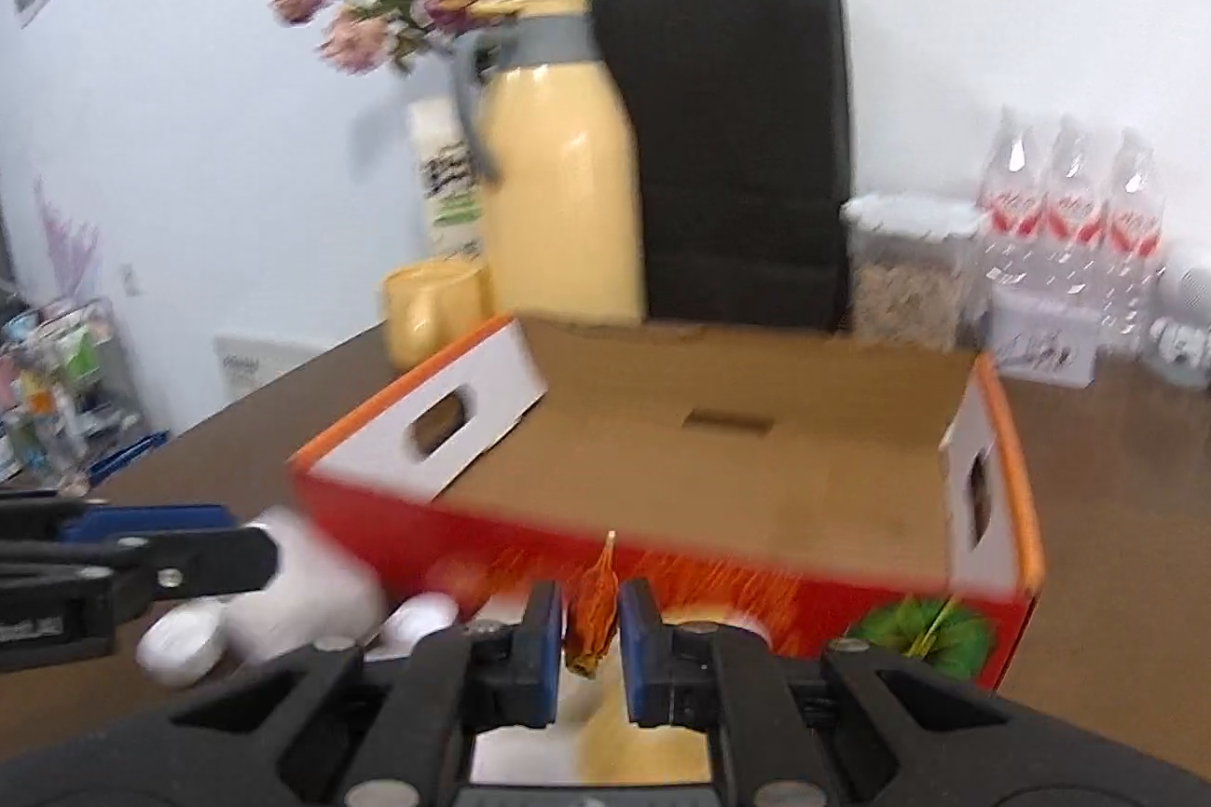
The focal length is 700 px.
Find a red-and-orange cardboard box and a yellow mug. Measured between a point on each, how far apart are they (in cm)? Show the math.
Red-and-orange cardboard box: pixel (823, 489), depth ~ 39.3 cm
Yellow mug: pixel (435, 304), depth ~ 56.0 cm
Difference across the image ~ 30.0 cm
Depth difference = 56.0 - 39.3 = 16.7 cm
Distance = sqrt(difference across the image**2 + depth difference**2) = sqrt(30.0**2 + 16.7**2) = 34.3 cm
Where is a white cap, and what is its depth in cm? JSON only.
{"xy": [181, 645], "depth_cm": 28.3}
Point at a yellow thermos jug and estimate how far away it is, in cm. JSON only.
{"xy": [549, 135], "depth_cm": 51.6}
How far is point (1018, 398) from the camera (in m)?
0.48
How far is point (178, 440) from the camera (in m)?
0.52
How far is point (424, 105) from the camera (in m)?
0.65
